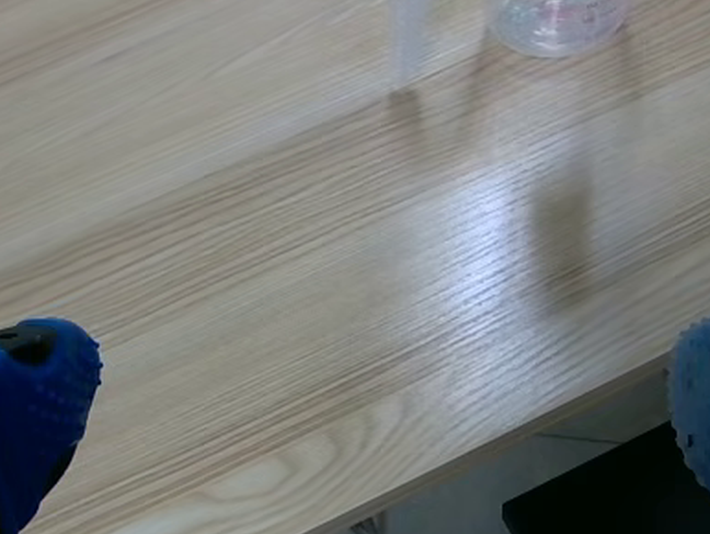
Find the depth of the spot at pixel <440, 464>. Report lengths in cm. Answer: Roughly 27.3 centimetres.
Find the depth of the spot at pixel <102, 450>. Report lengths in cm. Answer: Roughly 29.9 centimetres.
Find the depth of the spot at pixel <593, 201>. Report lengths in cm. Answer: Roughly 33.6 centimetres.
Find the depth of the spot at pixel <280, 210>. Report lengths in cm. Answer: Roughly 36.4 centimetres.
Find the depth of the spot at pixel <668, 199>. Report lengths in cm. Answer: Roughly 33.0 centimetres.
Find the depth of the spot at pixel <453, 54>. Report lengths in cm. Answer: Roughly 41.2 centimetres.
